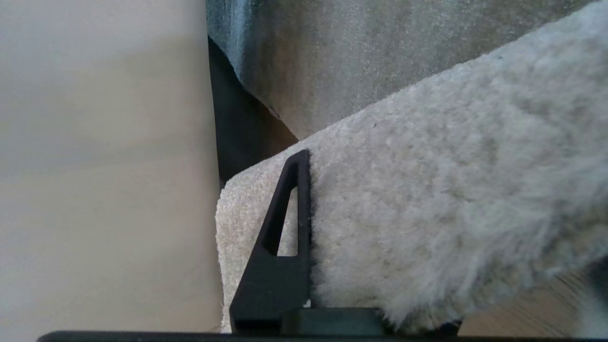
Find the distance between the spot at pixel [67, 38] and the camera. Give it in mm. 175
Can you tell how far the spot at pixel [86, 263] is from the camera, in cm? 28.5
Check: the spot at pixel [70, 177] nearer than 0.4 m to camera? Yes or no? Yes.
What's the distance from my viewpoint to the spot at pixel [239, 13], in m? 0.426
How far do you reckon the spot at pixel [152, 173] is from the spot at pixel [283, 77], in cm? 20.5
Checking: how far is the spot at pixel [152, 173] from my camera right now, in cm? 26.6
